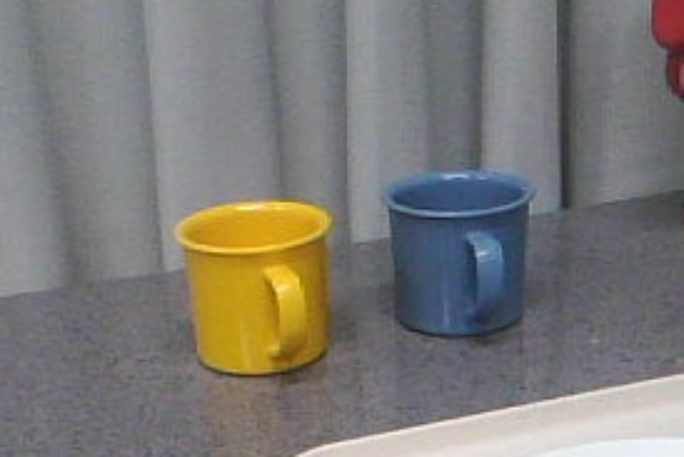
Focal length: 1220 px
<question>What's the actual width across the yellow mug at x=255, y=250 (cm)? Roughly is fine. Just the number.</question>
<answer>7</answer>
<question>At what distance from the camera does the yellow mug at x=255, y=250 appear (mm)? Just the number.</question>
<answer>576</answer>
